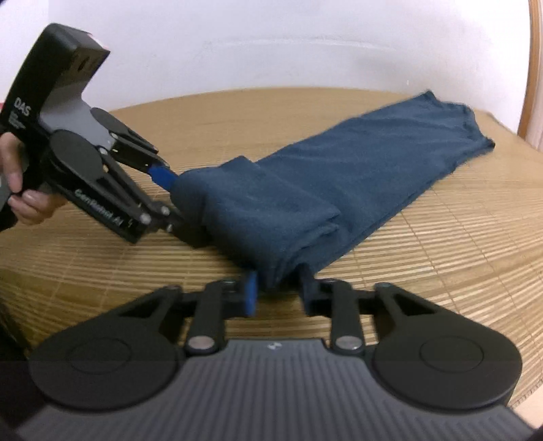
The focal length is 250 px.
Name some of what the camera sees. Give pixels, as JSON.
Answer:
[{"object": "mat", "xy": [441, 254]}, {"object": "garment", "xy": [373, 163]}]

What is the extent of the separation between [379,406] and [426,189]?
266mm

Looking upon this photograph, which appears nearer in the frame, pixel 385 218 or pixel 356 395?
pixel 356 395

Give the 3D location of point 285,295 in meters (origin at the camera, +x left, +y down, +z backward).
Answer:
(-0.006, 0.038, -0.151)

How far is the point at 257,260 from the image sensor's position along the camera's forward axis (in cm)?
14.4

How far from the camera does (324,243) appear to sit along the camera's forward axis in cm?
16.6

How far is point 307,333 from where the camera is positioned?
0.14 meters

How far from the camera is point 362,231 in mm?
194

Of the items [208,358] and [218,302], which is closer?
[208,358]

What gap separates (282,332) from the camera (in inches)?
5.36

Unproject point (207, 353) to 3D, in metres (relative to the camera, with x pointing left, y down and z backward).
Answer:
(0.018, 0.031, -0.059)

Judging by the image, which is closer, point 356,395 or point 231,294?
point 356,395

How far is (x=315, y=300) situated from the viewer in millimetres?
100

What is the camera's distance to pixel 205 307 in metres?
0.08

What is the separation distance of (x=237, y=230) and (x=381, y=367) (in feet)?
0.38

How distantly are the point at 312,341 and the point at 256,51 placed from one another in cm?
65.2

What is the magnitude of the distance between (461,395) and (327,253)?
0.432 feet

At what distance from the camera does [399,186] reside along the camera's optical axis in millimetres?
233
